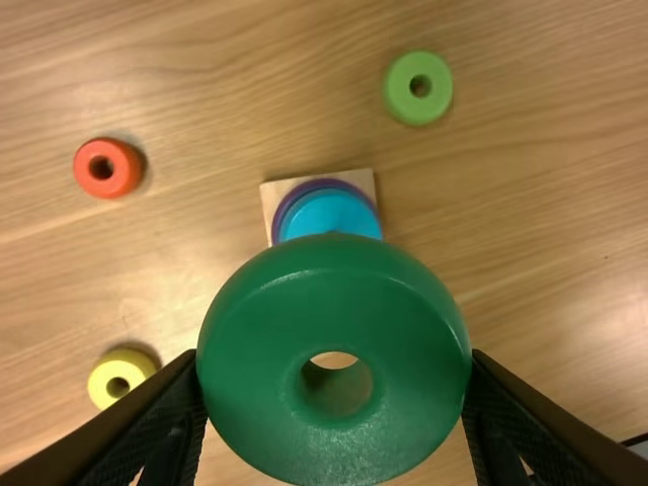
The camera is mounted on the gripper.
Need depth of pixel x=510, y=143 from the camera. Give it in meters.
Somewhere near 0.322 m.
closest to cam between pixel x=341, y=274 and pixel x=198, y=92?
It looks like pixel x=341, y=274 is nearer.
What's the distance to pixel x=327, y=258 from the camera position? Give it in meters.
I'd say 0.074 m.
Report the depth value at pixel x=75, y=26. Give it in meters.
Looks like 0.277 m.
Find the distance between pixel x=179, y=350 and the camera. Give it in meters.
Pixel x=179, y=350 sits about 0.317 m away.
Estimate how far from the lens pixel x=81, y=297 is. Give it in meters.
About 0.304 m from the camera.
